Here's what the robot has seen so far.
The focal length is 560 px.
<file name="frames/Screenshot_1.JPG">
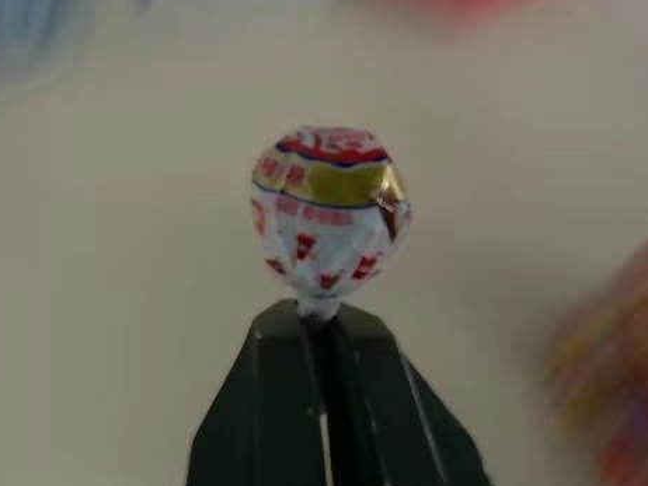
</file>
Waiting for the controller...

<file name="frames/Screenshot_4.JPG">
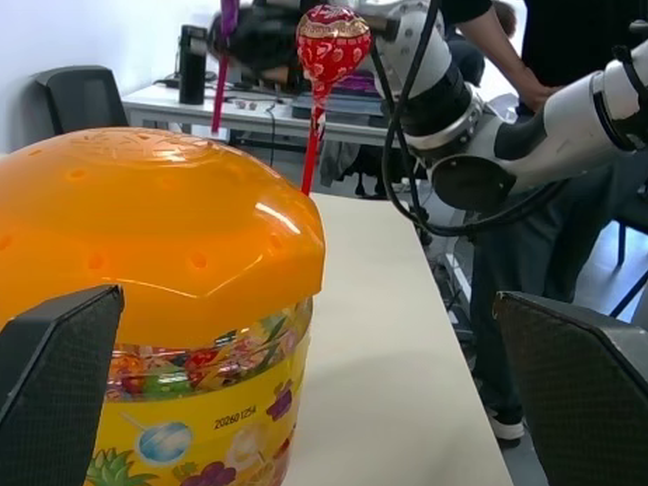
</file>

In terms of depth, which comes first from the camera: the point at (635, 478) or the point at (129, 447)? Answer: The point at (635, 478)
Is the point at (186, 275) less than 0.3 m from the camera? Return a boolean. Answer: True
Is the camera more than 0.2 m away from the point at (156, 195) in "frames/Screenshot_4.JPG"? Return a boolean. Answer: False
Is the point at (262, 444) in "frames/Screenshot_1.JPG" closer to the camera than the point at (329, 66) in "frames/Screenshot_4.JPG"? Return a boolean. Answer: True
